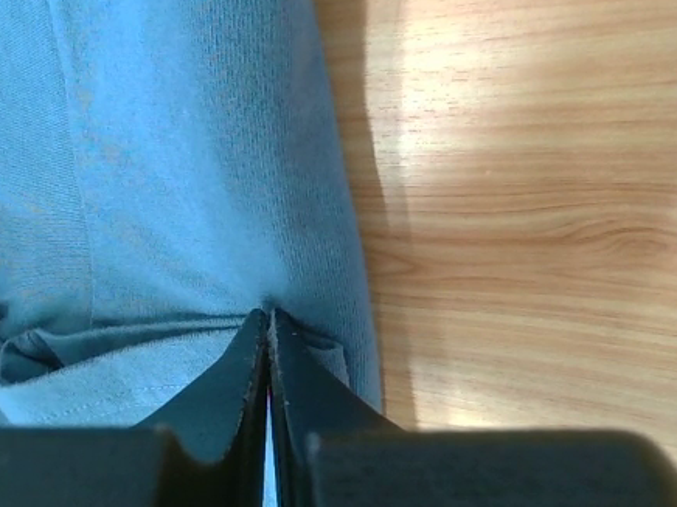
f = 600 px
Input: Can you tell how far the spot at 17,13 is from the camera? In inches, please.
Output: The distance from the camera to the spot at 17,13 is 5.8 in.
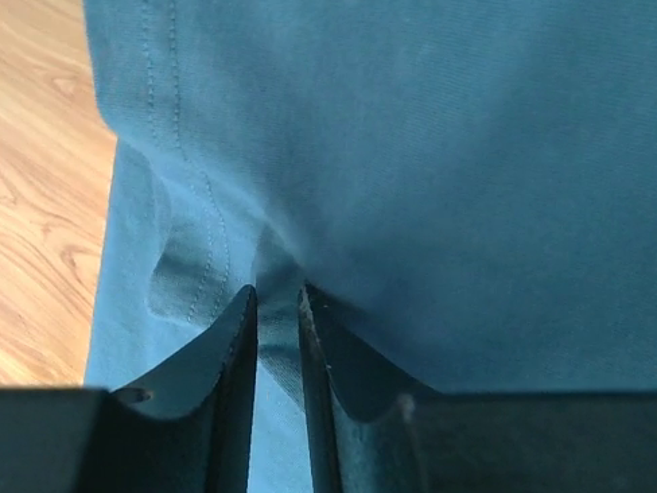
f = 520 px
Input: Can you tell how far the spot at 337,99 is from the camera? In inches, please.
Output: The distance from the camera to the spot at 337,99 is 4.7 in.
